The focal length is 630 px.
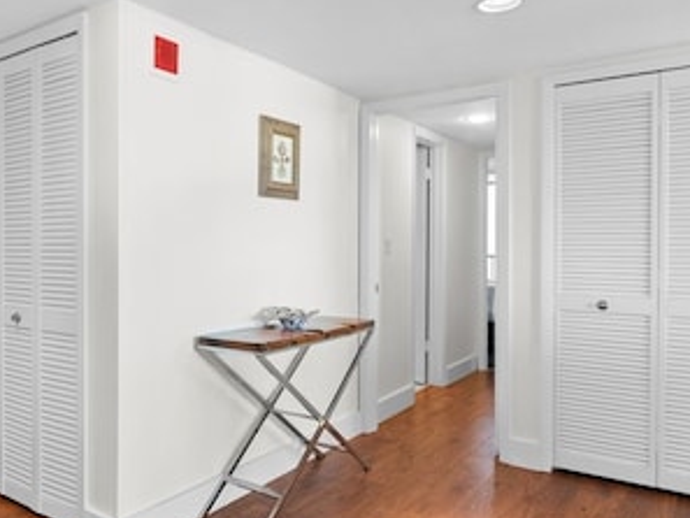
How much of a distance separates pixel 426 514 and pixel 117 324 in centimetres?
168

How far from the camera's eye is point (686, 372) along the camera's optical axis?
3.49 meters

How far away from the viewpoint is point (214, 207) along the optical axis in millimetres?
2915

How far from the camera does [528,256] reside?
3799 millimetres

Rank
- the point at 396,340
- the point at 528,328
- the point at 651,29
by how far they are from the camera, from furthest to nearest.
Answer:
the point at 396,340, the point at 528,328, the point at 651,29

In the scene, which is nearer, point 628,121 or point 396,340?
point 628,121

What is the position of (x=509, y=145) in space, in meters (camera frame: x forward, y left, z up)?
(3.79, -0.89, 0.64)

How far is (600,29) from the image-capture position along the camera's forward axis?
3094mm

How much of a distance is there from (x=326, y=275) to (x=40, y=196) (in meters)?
1.82

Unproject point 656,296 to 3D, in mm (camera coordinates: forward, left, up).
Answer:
(3526, -1516, -188)

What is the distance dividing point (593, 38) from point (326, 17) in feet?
4.30

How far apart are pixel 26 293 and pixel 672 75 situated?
3303mm

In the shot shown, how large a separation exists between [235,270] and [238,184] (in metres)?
0.43

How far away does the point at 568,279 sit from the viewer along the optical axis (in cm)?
372

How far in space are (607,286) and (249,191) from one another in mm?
1953

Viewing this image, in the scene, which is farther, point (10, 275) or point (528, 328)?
point (528, 328)

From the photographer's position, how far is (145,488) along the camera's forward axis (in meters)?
2.49

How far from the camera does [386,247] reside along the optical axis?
15.1 ft

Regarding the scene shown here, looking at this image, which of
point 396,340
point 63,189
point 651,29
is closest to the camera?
point 63,189

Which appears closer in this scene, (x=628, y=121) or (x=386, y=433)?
(x=628, y=121)

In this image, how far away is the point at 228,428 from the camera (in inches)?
118

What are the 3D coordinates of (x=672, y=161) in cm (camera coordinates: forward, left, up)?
(348, -157, 48)

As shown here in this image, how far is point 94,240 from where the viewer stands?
8.02 ft
